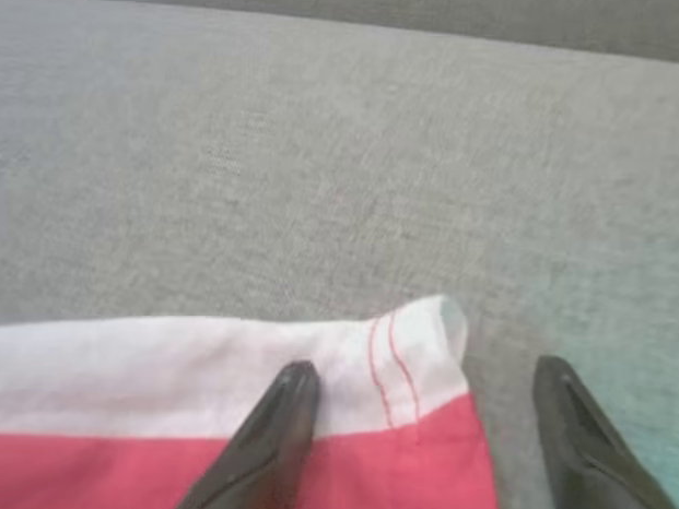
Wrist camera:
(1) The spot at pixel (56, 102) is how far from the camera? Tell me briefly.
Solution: Measured from the camera, the spot at pixel (56, 102) is 188 mm away.
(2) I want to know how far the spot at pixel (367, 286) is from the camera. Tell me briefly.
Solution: The spot at pixel (367, 286) has a depth from the camera of 114 mm.
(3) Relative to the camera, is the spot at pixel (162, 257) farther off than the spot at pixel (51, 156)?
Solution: No
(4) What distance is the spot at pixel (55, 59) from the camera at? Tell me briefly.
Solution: The depth of the spot at pixel (55, 59) is 210 mm.
